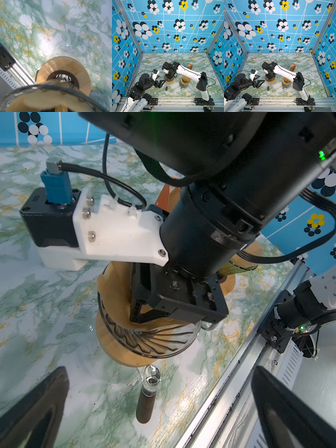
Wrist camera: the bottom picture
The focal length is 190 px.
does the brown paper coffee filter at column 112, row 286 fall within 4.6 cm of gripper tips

no

